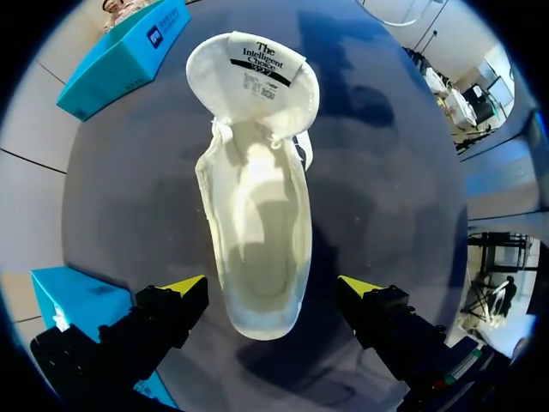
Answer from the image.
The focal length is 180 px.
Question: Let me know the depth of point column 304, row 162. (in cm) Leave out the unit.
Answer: 21.8

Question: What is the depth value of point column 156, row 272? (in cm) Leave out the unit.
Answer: 21.0

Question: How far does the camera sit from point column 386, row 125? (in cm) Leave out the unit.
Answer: 22.5

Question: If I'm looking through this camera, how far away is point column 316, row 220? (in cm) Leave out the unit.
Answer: 21.3

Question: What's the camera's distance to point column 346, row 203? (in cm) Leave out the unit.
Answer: 21.4

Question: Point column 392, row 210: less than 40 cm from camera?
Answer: Yes

